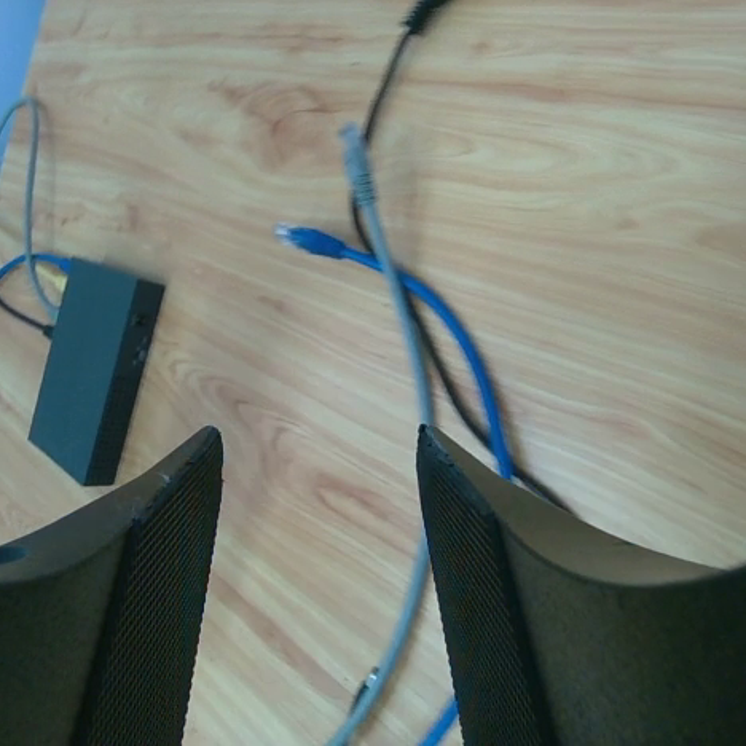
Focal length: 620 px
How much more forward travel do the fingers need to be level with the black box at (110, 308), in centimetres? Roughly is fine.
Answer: The black box at (110, 308): 24 cm.
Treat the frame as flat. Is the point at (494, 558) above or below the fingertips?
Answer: The point at (494, 558) appears below the fingertips in the frame.
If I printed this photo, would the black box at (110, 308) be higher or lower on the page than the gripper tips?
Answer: The black box at (110, 308) is higher in the photo.
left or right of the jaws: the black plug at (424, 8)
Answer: The black plug at (424, 8)? right.
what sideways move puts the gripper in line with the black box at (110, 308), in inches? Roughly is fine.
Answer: 6 in left, roughly.
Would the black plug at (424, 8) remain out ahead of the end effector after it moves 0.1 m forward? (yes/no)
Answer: yes
